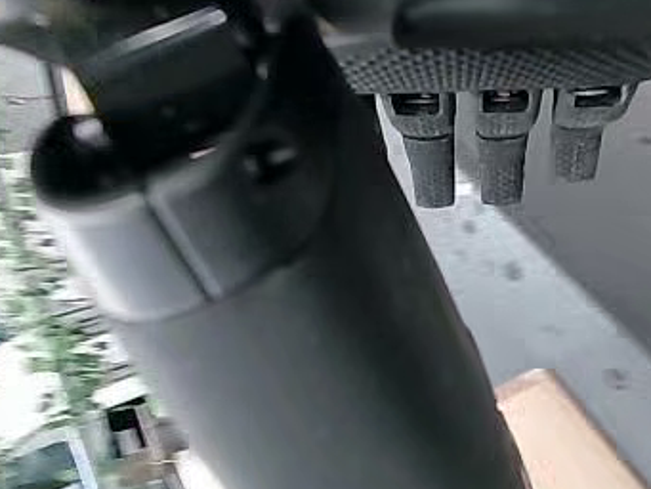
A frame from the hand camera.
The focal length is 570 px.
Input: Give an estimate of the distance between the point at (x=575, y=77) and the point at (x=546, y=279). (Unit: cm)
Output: approximately 28.3 cm
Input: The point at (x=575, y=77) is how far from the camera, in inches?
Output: approximately 3.0 in
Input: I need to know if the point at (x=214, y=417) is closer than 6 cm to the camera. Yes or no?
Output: no
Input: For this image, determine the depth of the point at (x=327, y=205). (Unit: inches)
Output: approximately 2.6 in
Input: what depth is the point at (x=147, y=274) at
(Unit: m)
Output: approximately 0.066 m
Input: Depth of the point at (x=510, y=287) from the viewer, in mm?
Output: approximately 359 mm
